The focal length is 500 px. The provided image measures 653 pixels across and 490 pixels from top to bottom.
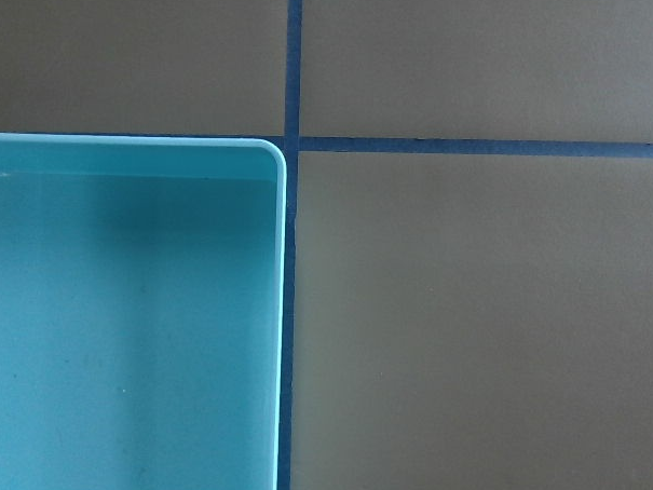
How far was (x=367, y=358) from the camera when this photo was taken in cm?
35.9

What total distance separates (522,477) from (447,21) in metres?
0.332

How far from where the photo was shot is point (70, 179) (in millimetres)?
353

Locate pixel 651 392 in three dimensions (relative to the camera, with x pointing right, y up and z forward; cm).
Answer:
(23.4, -10.6, 36.0)

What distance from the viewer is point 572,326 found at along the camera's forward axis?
1.178 ft

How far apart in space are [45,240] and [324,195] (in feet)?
0.659

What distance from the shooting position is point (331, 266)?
1.174ft

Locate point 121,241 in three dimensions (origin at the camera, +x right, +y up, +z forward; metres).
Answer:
(-0.146, 0.003, 0.354)

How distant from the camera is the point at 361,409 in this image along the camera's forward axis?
0.360m

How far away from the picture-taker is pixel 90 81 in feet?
1.162

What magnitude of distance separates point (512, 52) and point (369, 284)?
193mm

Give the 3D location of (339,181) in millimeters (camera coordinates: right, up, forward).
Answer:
(9, 45, 356)

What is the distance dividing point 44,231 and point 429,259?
10.81 inches

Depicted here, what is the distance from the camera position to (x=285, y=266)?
0.357 m

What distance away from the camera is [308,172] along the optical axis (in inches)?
14.02

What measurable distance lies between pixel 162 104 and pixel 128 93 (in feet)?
0.083

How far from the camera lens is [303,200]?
0.356 metres

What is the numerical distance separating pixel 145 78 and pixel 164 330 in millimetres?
181
